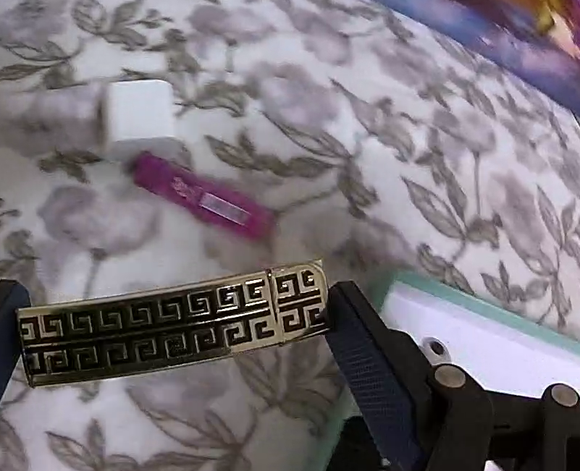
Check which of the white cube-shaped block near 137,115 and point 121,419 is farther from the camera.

the white cube-shaped block near 137,115

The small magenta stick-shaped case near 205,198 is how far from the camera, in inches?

about 9.6 inches

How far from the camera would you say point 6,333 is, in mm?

about 88 millimeters

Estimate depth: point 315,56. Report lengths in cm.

about 32.6 centimeters

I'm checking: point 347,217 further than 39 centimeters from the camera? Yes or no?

no

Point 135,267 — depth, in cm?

about 22.9 centimeters

